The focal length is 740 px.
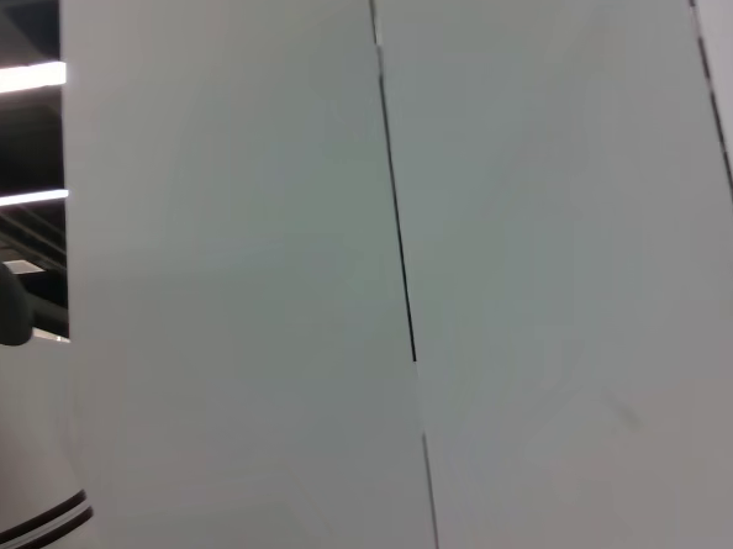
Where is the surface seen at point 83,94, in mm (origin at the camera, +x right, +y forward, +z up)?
(-345, 923, 219)

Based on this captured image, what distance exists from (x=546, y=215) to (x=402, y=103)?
0.712 feet

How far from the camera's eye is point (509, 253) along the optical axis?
0.863 meters

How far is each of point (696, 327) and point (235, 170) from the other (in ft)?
1.832

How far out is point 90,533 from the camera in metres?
0.477

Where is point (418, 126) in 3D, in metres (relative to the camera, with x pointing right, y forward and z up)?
(0.063, 0.896, 0.177)

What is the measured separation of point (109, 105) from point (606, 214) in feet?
1.992

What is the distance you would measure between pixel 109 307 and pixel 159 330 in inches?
2.56

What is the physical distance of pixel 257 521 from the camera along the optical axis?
2.636 ft

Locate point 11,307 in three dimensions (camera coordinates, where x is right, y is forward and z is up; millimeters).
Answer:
(-228, 487, -22)

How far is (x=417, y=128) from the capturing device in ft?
2.937

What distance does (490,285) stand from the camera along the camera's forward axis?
0.856 meters

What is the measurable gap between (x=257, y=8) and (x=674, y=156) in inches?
20.95

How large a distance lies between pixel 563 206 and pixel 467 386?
0.239 m

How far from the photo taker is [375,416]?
2.711 feet

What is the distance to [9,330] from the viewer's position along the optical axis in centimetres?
48.1

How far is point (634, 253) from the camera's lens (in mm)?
857

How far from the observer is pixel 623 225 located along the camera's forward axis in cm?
86.4
